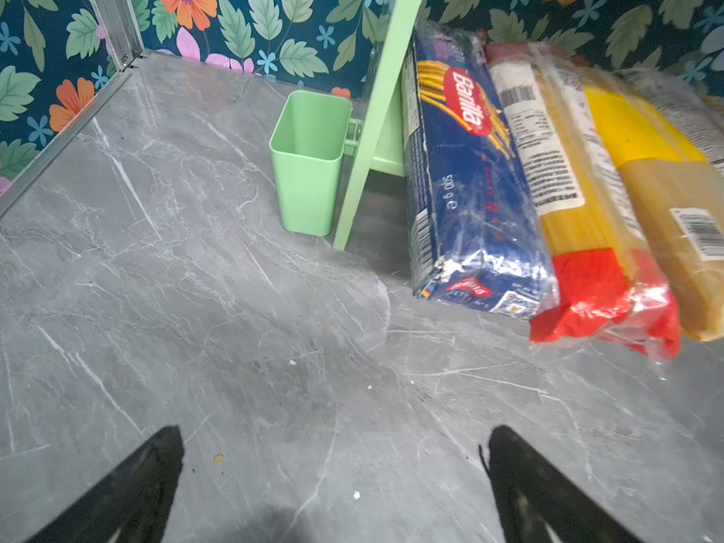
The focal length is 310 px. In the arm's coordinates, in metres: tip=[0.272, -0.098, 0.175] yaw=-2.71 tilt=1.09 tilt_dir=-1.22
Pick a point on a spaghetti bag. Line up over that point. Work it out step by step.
Spaghetti bag: at (619, 306)
Going straight down, the gripper lands at: (297, 481)
Gap right in the image ≈ 0.147 m
Gap up in the image ≈ 0.062 m
Image right, in the arm's axes = (cos(yaw), sin(yaw)) = (cos(-2.71), sin(-2.71)) = (-0.908, -0.418)
Image up, in the arm's axes = (-sin(yaw), cos(yaw)) = (0.418, -0.908)
Move = gap right * image right + gap up * image up = 0.147 * (-0.908, -0.418) + 0.062 * (0.418, -0.908) = (-0.108, -0.118) m
New position = tip + move = (0.272, -0.098) + (-0.108, -0.118) = (0.164, -0.216) m
Distance to move = sqrt((-0.108)^2 + (-0.118)^2) = 0.160 m
Already lined up (within 0.02 m)? 0.160 >= 0.02, so no
